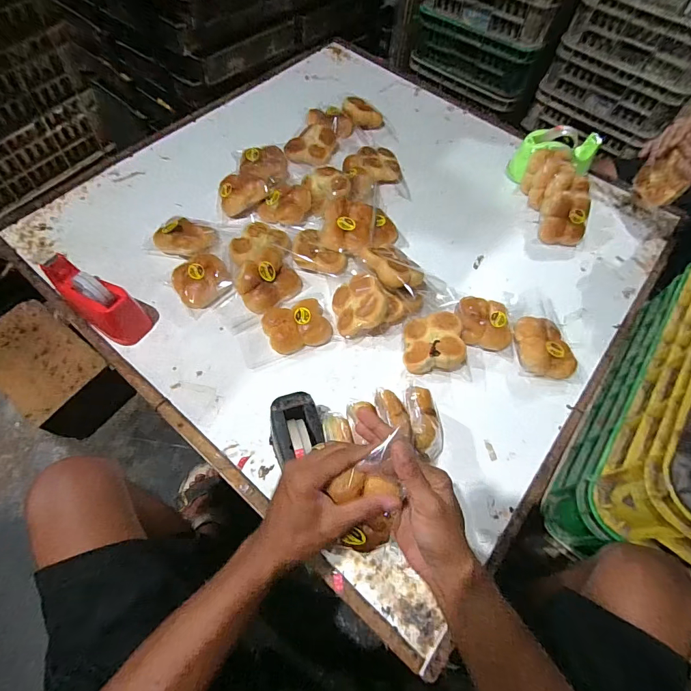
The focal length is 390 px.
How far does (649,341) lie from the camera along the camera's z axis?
0.70m

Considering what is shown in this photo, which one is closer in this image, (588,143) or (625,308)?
(625,308)

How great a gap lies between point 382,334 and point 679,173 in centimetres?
64.2

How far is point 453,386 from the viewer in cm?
72.4

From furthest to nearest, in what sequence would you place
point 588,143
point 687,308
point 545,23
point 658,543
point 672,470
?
point 545,23, point 588,143, point 687,308, point 658,543, point 672,470

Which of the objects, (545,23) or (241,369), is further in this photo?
(545,23)

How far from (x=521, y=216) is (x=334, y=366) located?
63.7 centimetres

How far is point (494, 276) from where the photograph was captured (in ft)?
2.84

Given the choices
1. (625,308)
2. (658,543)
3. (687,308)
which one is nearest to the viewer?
(658,543)

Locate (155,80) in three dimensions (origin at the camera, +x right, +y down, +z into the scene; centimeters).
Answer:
(-58.3, -81.0, 117.4)

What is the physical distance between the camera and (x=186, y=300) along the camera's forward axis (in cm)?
77.0

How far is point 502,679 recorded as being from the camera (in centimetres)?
32.9

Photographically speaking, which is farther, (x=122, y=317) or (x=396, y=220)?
(x=396, y=220)

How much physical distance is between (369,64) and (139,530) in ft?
4.57

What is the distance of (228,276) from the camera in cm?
80.0

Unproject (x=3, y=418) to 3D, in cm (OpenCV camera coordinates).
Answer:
(-80.3, 17.1, 87.7)

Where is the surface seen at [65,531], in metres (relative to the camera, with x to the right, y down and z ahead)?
(-0.278, 0.184, 0.369)

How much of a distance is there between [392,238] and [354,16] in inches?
34.93

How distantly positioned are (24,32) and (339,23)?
879mm

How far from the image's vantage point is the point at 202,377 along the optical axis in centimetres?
71.0

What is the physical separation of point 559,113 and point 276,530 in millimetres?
1552

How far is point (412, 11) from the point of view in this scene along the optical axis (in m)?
1.25

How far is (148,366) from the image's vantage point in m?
0.71
